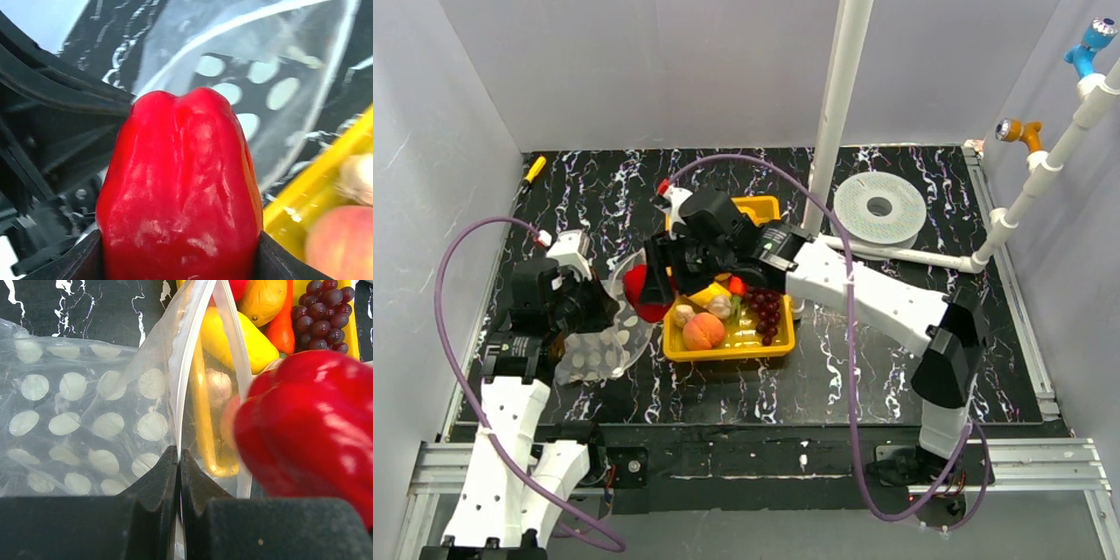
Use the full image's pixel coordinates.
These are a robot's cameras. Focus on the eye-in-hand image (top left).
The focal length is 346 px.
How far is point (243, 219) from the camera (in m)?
0.12
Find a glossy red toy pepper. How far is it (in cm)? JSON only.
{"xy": [180, 197], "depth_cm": 12.0}
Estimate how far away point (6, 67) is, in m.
0.14
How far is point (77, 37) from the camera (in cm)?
50.4
